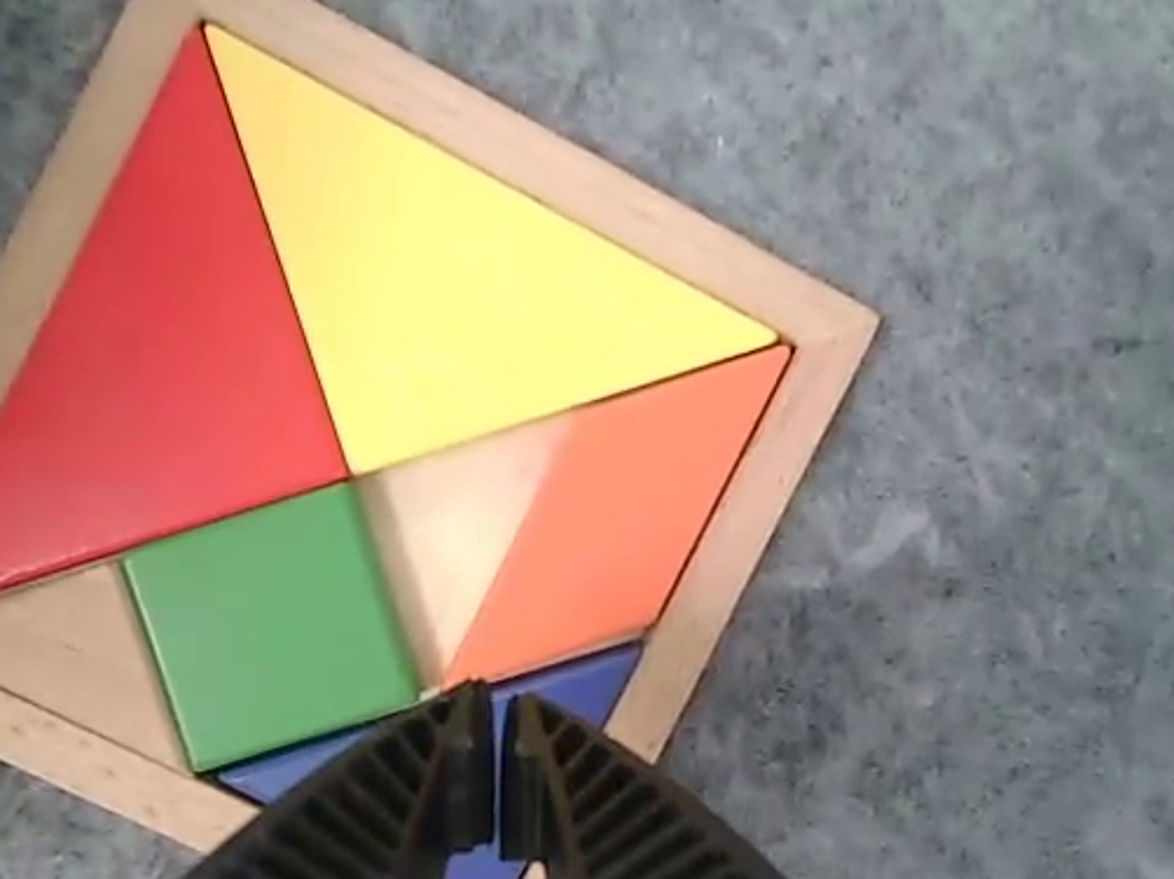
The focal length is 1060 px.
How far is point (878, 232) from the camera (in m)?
0.179
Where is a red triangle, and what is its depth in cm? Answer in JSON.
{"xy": [155, 389], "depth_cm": 16.6}
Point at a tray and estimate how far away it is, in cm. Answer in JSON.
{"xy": [826, 384], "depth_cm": 17.2}
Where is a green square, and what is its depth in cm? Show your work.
Position in the image: (267, 625)
Opposite edges: (160, 665), (384, 589)
Size in pixels = sqrt((384 - 160)**2 + (665 - 589)**2) = 237 px
True size ~ 3.6 cm
Depth = focal length * true size / size in pixels = 1060 * 3.6 / 237 = 16.1 cm
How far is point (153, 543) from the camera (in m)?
0.166
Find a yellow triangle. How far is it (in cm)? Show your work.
Position in the image: (447, 272)
Opposite edges: (343, 451), (493, 179)
Size in pixels = sqrt((493 - 343)**2 + (451 - 179)**2) = 311 px
True size ~ 4.9 cm
Depth = focal length * true size / size in pixels = 1060 * 4.9 / 311 = 16.7 cm
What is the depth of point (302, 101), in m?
0.163
